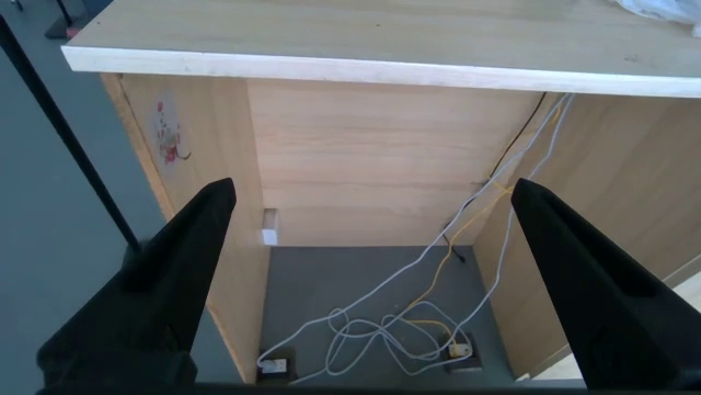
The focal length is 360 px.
the surface at (452,307) depth estimate (inches) ... 48
the surface at (267,200) ↔ the surface at (231,257) distance (inches) ... 17
estimated depth of the surface at (356,291) (inches) ... 49
true distance the surface at (299,368) to the surface at (452,307) (inches) ... 21
nearer of the surface at (299,368) and the surface at (53,235) ... surface at (299,368)
dist the surface at (356,291) to the surface at (53,235) (inches) ... 44
depth at the surface at (267,200) (inches) ... 44
depth of the surface at (231,257) (inches) ... 28
